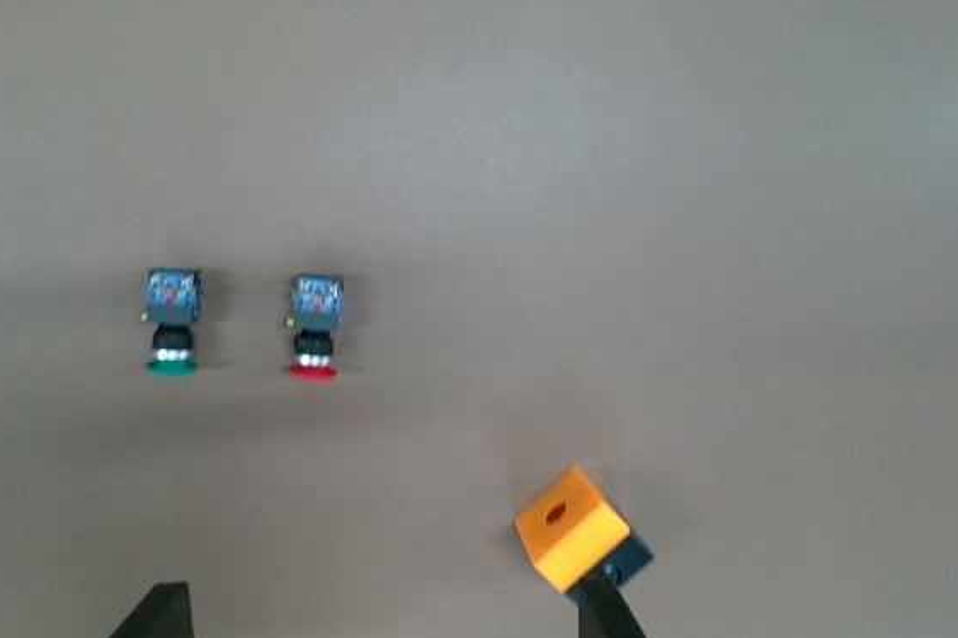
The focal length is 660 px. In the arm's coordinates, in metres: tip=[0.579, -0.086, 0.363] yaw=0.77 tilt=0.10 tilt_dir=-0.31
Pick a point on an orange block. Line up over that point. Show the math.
Orange block: pixel (570, 526)
Where the gripper would land: (388, 333)
Offset right in the picture ~ 0.134 m
Offset up in the picture ~ -0.141 m
Picture right, in the arm's axes = (cos(yaw), sin(yaw)) = (cos(0.77), sin(0.77)) = (0.718, 0.696)
Picture up, in the arm's axes = (-sin(yaw), cos(yaw)) = (-0.696, 0.718)
Move = offset right * picture right + offset up * picture up = 0.134 * (0.718, 0.696) + (-0.141) * (-0.696, 0.718) = (0.194, -0.008) m
Target = tip + move = (0.579, -0.086) + (0.194, -0.008) = (0.773, -0.094) m
Length of the move = sqrt(0.194**2 + (-0.008)**2) = 0.194 m
Already lined up (within 0.02 m)? 0.194 >= 0.02, so no
